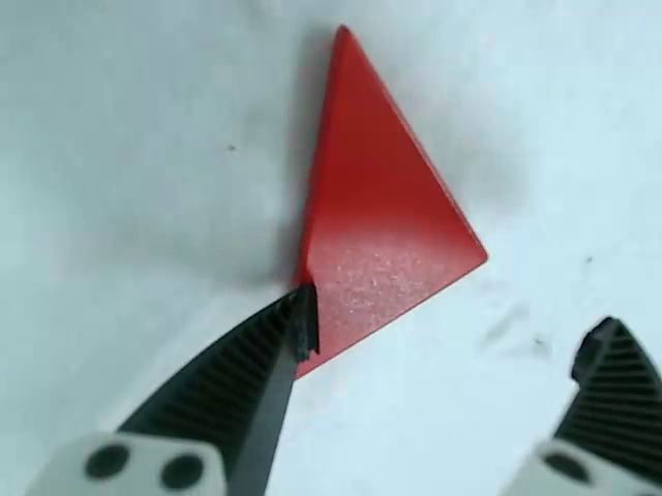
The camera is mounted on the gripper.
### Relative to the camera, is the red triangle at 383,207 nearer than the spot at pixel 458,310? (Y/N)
Y

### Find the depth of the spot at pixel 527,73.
12.3 cm

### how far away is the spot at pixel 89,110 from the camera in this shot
9.9 cm

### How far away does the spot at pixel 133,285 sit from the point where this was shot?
11.7 cm

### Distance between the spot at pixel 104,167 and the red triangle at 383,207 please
6.6 cm

